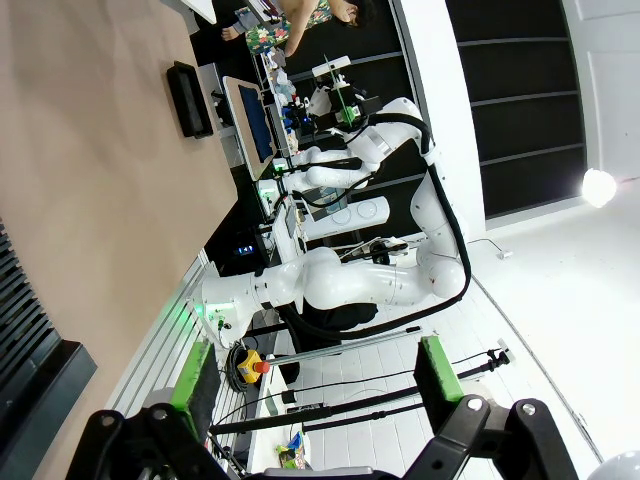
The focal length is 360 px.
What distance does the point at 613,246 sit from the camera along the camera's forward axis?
3594 mm

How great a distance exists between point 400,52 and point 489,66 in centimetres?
129.3

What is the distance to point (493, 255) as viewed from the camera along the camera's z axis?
4399 mm

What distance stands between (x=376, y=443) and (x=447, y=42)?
14.958 feet

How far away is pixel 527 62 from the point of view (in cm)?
417.1

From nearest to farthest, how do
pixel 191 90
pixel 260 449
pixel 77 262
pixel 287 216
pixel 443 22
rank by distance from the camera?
pixel 77 262, pixel 191 90, pixel 260 449, pixel 287 216, pixel 443 22

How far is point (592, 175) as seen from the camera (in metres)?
2.407

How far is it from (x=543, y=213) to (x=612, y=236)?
131.0cm

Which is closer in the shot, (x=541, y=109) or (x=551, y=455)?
(x=551, y=455)

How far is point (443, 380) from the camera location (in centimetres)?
12.2

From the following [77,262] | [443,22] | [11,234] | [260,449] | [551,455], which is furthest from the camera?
[443,22]

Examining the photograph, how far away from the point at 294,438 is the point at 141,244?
99.0cm

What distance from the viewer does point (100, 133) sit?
42.3cm

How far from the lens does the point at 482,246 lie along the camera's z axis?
4.686m

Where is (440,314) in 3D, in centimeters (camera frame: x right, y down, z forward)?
(129.2, 73.4, 366.7)

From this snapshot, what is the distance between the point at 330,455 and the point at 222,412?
6.799 ft

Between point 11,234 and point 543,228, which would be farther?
point 543,228

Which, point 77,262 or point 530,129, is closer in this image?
point 77,262

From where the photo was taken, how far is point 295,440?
1.152 m

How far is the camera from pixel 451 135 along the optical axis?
4411 millimetres

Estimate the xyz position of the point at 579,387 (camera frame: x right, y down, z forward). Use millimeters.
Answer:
(2048, 1117, 2167)

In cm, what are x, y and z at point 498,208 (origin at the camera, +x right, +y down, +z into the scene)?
(272.0, -56.2, 502.0)

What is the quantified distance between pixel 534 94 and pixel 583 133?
120.8 centimetres
